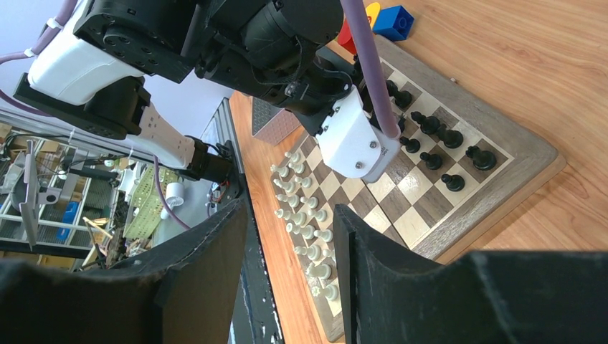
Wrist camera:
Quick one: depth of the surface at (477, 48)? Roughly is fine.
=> 0.33 m
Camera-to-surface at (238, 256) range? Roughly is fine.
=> 0.12 m
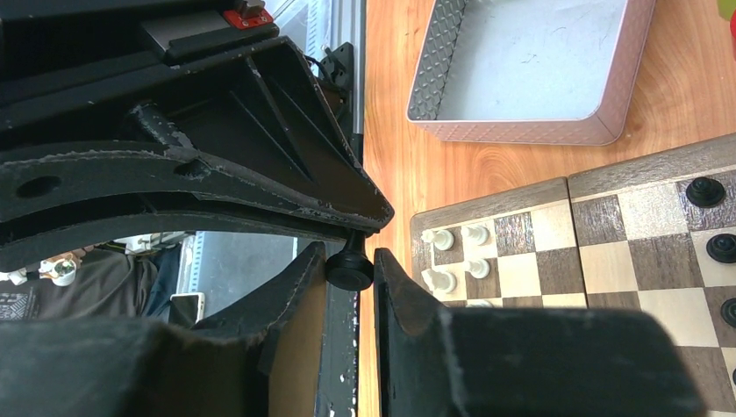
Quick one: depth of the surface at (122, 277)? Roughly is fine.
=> 1.03 m
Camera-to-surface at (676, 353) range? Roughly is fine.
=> 0.03 m
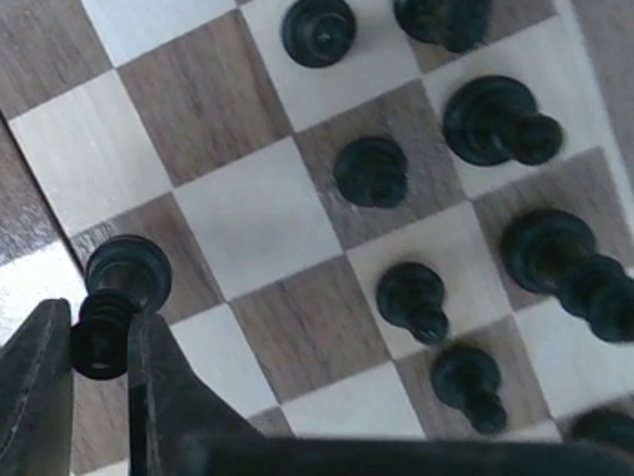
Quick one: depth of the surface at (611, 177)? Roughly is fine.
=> 0.19 m
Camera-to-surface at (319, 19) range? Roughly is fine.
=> 0.16 m
